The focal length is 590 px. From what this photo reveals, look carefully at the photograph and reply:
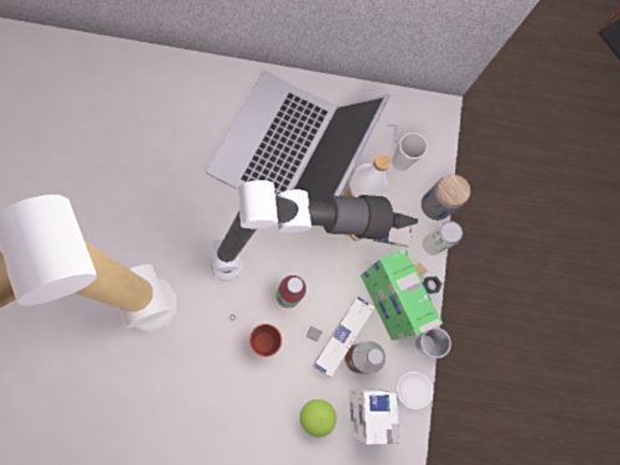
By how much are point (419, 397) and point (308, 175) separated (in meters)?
0.573

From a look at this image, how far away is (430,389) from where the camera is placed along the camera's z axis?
1.364 metres

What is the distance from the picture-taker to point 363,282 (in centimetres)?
141.5

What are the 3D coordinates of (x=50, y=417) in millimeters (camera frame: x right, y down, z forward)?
(-576, 411, 1267)

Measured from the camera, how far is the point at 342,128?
141.7cm

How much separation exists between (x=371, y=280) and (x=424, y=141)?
349 mm

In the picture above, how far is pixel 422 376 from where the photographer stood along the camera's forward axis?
4.494ft

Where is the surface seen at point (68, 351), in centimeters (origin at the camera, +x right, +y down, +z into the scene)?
(-54.9, 27.1, 130.4)

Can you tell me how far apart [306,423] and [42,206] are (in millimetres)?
811

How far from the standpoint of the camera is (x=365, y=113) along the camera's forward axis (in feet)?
4.520

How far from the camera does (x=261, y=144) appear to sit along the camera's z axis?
4.787 feet

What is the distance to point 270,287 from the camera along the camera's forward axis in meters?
1.393

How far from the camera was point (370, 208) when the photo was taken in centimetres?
104.1

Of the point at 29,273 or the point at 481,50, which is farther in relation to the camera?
the point at 481,50

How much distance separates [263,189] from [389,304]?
51.8cm
